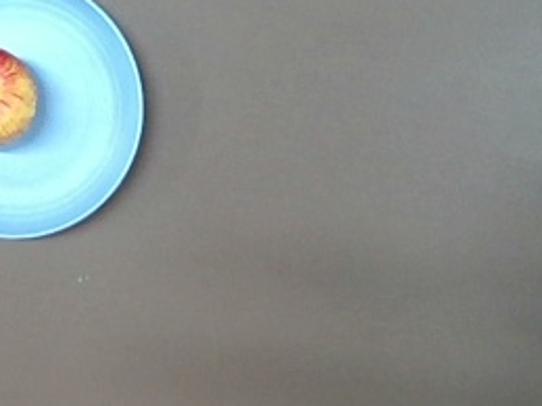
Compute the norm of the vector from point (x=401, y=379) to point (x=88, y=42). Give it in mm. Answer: 371 millimeters
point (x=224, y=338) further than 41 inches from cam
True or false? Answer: false
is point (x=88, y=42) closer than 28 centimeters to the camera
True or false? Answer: false
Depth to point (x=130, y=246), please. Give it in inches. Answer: 25.3 inches
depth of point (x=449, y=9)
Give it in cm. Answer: 65.9 centimeters
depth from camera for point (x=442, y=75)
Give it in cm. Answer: 66.4 centimeters
